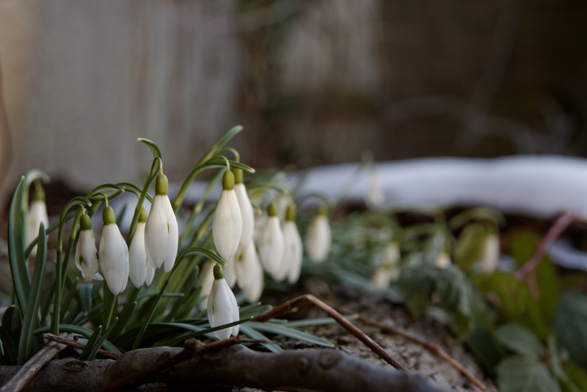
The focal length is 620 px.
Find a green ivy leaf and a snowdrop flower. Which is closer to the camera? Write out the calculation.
Green ivy leaf: at (519, 340), depth: about 27.6 cm
Snowdrop flower: at (161, 228), depth: about 18.2 cm
Compare the depths: 18.2 < 27.6
Closer: snowdrop flower
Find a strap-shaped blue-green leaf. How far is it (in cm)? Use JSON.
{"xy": [33, 298], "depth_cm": 18.8}
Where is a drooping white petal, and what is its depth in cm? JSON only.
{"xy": [171, 236], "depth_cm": 18.6}
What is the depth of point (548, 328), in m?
0.310
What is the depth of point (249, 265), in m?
0.226
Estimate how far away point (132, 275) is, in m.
0.189
